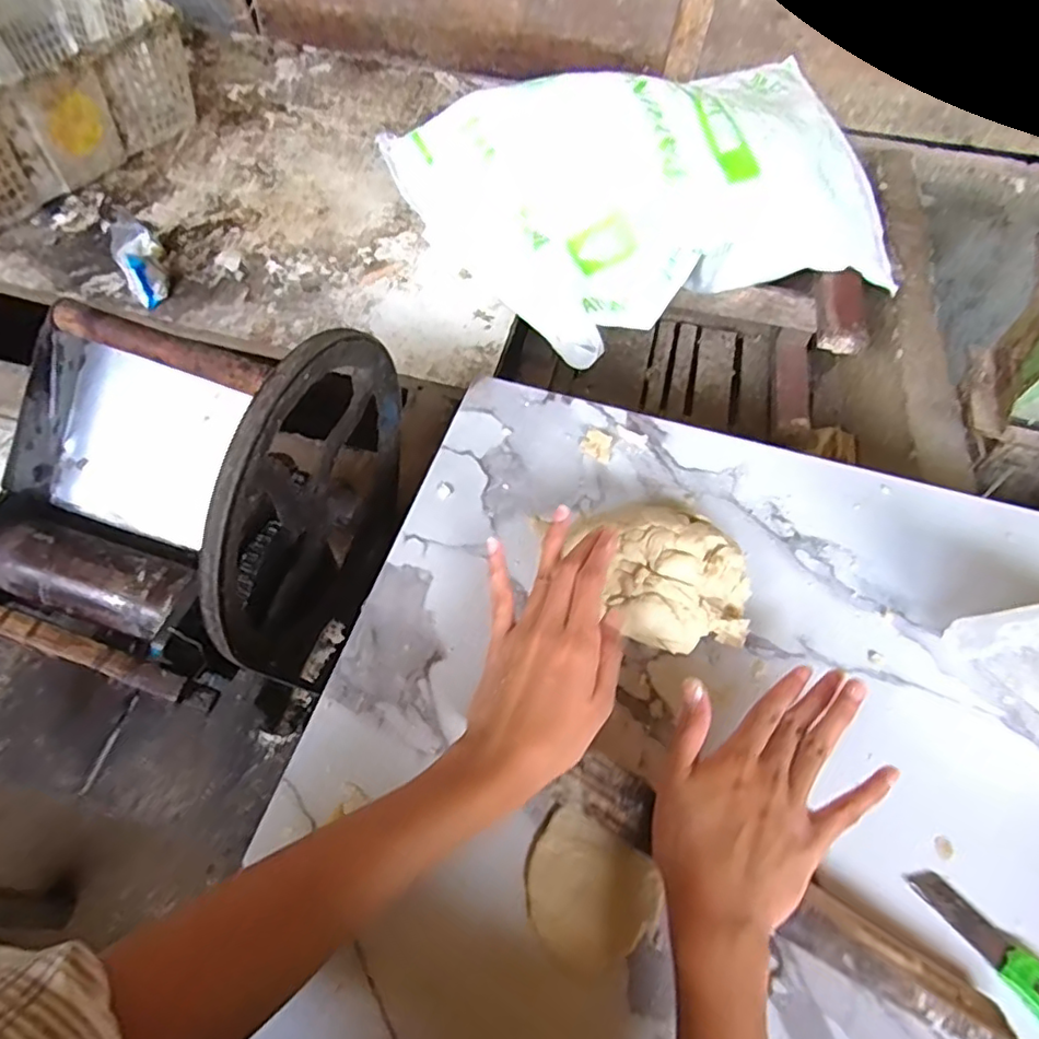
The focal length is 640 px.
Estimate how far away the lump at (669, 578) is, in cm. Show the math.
Opposite edges: (565, 550), (740, 550)
True size ≈ 12.0 cm
Size in pixels = 740 - 565 = 175 px
Depth = focal length * true size / size in pixels = 640 * 12.0 / 175 = 43.9 cm
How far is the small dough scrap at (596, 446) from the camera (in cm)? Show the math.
Opposite edges: (582, 439), (611, 453)
True size ≈ 2.8 cm
Size in pixels = sqrt((611 - 582)^2 + (453 - 439)^2) = 32 px
Depth = focal length * true size / size in pixels = 640 * 2.8 / 32 = 56.0 cm
